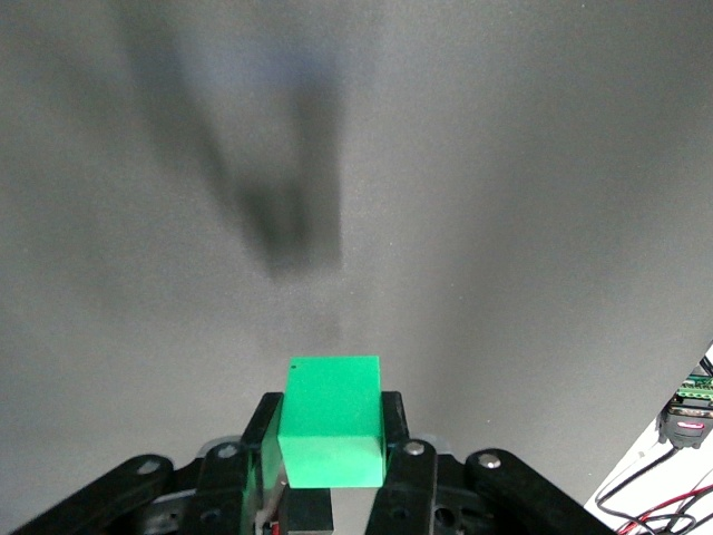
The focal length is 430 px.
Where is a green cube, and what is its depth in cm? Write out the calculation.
Location: (330, 435)
Endpoints: (329, 356), (332, 488)
Apparent span = sqrt((332 - 329)**2 + (488 - 356)**2) = 132 px
True span ~ 4.6 cm
Distance = focal length * true span / apparent span = 430 * 4.6 / 132 = 15.0 cm
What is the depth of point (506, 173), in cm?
19.7
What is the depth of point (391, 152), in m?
0.183
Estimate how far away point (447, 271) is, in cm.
22.8
